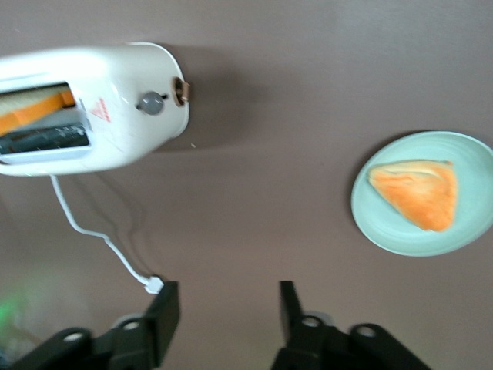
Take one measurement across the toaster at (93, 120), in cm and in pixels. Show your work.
Real size ≈ 12.7 cm
Endpoints: (87, 47), (98, 170)
Apparent size = sqrt((98 - 87)^2 + (170 - 47)^2) = 123 px
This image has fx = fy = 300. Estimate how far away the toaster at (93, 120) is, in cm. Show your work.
Distance = focal length * real size / apparent size = 300 * 12.7 / 123 = 31.0 cm
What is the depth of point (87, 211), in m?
0.56
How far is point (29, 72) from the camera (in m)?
0.29
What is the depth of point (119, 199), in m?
0.54
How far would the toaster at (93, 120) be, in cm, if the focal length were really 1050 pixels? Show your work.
Distance = focal length * real size / apparent size = 1050 * 12.7 / 123 = 108.4 cm
